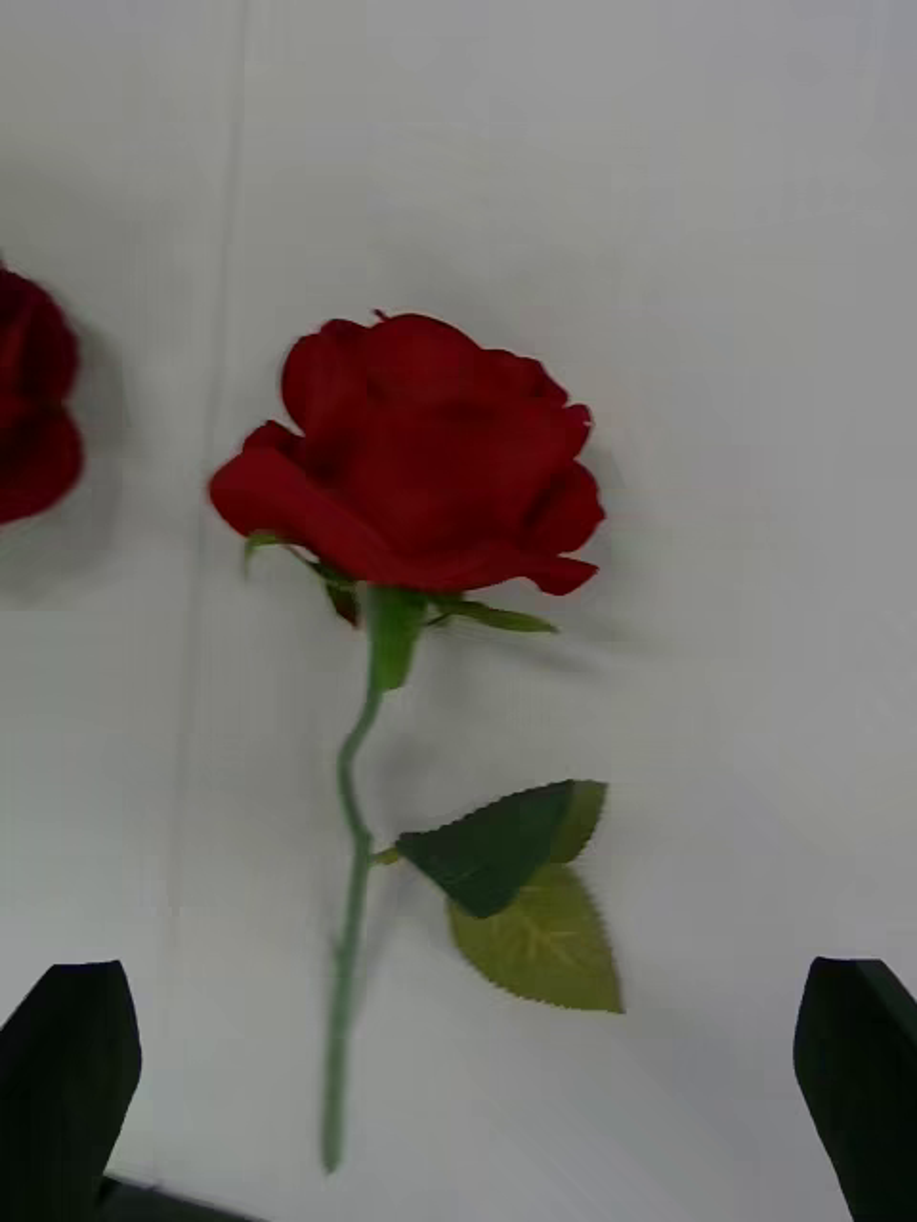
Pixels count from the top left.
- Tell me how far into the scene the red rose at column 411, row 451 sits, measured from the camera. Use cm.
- About 15.9 centimetres from the camera.
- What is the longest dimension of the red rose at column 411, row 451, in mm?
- I'd put the red rose at column 411, row 451 at 83 millimetres.
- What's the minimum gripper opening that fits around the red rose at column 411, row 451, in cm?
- About 5.8 centimetres across.
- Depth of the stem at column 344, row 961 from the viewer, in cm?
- Roughly 27.2 centimetres from the viewpoint.
